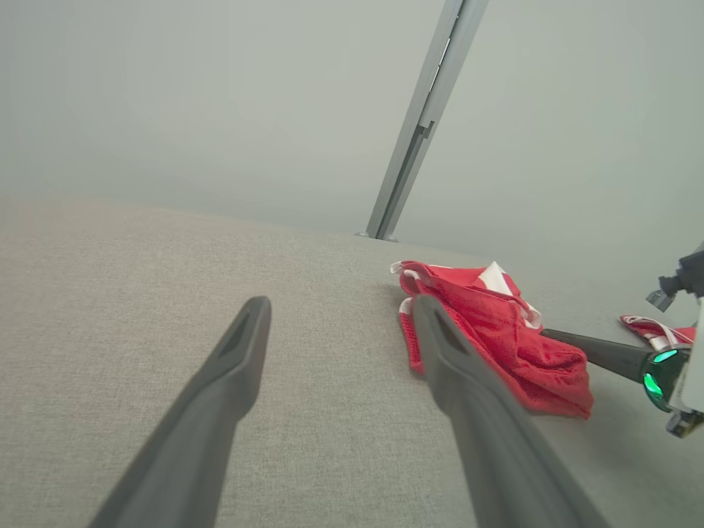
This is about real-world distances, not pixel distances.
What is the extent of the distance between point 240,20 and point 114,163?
0.32 meters

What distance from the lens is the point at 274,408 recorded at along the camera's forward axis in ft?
0.75

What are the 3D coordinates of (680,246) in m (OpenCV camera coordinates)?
(0.994, -0.055, 1.056)

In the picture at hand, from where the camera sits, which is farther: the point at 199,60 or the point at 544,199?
the point at 544,199

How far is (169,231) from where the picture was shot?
14.73 inches

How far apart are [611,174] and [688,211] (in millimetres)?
338

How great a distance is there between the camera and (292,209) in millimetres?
755

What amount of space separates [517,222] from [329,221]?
1.569 feet

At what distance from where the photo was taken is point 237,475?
7.47 inches

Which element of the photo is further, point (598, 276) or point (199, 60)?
point (598, 276)

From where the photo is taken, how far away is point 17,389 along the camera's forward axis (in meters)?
0.19

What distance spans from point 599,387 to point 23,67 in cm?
86.5

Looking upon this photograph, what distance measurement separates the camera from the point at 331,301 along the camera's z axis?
33.9 centimetres

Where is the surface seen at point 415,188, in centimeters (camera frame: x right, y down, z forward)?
(14.3, -16.7, 80.7)

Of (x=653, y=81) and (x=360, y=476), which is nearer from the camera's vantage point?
(x=360, y=476)

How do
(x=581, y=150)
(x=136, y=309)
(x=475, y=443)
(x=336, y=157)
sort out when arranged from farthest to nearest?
(x=581, y=150) > (x=336, y=157) > (x=136, y=309) > (x=475, y=443)

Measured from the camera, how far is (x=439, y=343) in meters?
0.08

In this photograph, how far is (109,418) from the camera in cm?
19.3

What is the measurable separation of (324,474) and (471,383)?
0.17m

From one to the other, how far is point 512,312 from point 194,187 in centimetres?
61.0

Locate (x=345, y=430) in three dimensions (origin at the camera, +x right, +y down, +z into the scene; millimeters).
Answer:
(-4, 111, 232)

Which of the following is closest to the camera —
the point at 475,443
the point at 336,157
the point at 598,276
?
the point at 475,443

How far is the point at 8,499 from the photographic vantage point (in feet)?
0.49
